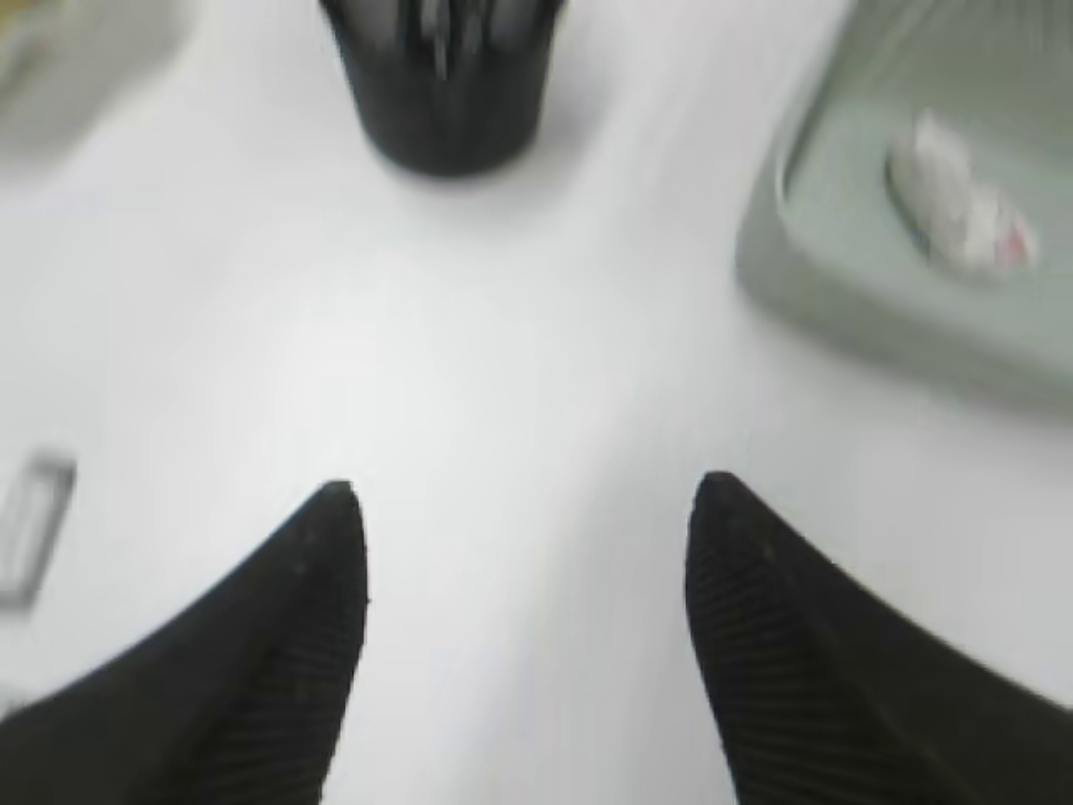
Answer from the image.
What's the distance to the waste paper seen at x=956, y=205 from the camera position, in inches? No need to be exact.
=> 13 inches
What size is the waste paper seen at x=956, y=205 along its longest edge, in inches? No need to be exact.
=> 3 inches
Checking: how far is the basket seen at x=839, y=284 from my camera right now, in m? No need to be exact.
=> 0.26 meters
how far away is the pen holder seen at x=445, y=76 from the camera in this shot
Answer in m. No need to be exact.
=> 0.27 meters
